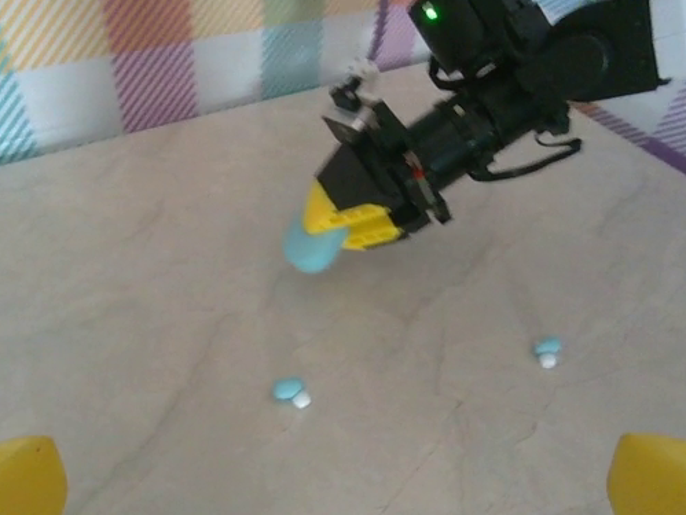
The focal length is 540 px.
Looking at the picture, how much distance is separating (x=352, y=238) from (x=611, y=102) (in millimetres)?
568

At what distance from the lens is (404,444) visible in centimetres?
36.2

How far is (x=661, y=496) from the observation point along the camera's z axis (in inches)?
3.11

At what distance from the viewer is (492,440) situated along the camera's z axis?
0.37m

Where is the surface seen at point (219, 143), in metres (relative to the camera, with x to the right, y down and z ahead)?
(-0.133, -0.122, 0.578)

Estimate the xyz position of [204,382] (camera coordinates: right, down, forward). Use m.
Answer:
(-0.097, 0.087, 0.373)

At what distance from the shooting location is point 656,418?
40.5cm

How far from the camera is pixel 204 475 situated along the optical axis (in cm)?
32.8

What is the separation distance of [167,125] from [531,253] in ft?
1.33

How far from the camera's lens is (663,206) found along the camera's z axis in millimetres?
612

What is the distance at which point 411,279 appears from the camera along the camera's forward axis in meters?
0.47

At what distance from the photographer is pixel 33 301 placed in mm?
400

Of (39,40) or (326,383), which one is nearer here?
(326,383)

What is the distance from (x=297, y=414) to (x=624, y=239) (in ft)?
1.29

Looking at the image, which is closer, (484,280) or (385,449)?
(385,449)

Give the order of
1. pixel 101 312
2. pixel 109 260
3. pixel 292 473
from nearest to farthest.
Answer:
pixel 292 473 → pixel 101 312 → pixel 109 260

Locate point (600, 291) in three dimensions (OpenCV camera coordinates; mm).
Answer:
(235, 32, 497)

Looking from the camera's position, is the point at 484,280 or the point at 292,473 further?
the point at 484,280

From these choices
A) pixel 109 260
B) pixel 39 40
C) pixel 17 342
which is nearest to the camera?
pixel 17 342

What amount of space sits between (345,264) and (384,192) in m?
0.12

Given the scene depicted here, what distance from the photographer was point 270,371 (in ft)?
1.27

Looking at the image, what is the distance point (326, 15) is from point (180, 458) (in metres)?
0.54

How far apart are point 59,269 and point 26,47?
0.21 m
